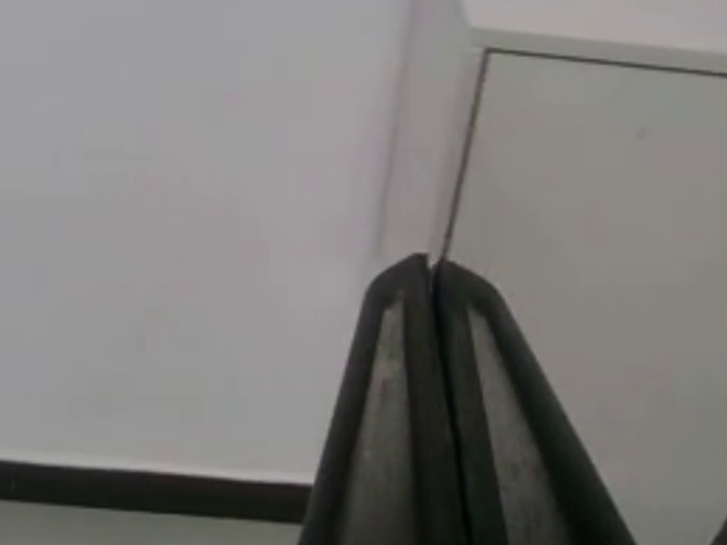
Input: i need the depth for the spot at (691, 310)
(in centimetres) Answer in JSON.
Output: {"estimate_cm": 58.3}
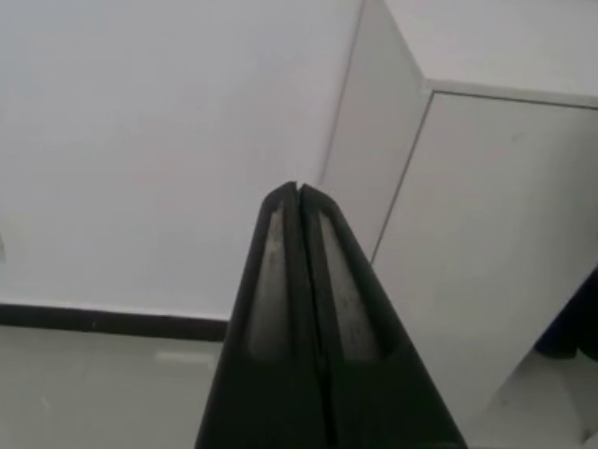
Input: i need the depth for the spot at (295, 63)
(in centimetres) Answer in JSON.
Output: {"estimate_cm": 74.8}
